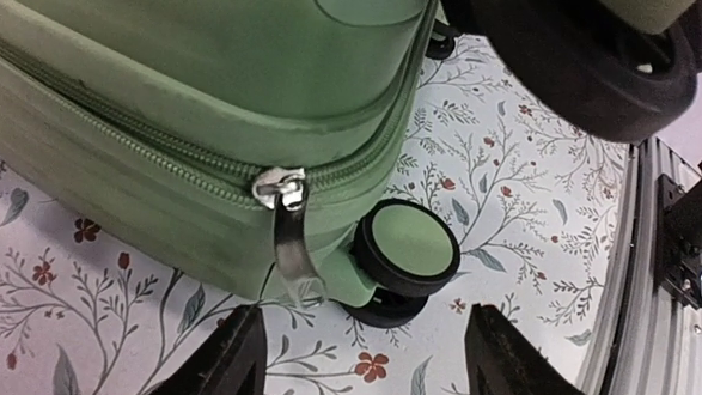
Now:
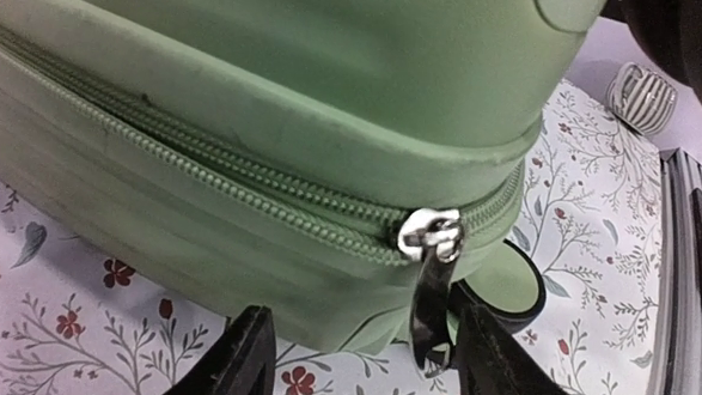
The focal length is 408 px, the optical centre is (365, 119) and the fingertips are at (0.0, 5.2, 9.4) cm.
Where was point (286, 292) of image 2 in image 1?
[213, 243]
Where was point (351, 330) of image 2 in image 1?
[263, 277]
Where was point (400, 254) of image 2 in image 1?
[256, 201]
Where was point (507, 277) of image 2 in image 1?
[420, 242]
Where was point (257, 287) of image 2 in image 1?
[191, 239]
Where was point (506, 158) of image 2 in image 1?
[334, 128]
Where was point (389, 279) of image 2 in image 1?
[265, 224]
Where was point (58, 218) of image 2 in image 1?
[37, 183]
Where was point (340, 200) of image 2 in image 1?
[207, 157]
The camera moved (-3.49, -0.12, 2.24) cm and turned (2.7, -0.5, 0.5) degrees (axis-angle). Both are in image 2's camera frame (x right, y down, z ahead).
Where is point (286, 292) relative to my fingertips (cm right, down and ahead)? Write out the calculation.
In image 1: (213, 243)
Lens distortion: too large to triangulate
Estimated depth ~ 11.3 cm
Right of the camera ~ -2.4 cm
Down from the camera ~ 5.2 cm
From the fingertips = (right, down, depth) - fingertips = (-2.4, 5.2, 11.3) - (0.0, 5.2, 9.4) = (-2.4, 0.0, 1.9) cm
Would closing now pinch that exact spot? no
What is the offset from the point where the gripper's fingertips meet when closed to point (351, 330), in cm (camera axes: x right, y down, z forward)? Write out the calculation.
In image 1: (263, 277)
Lens distortion: too large to triangulate
Estimated depth ~ 12.5 cm
Right of the camera ~ -0.5 cm
Down from the camera ~ 7.1 cm
From the fingertips = (right, down, depth) - fingertips = (-0.5, 7.1, 12.5) - (0.0, 5.2, 9.4) = (-0.5, 1.9, 3.1) cm
Would closing now pinch that exact spot? no
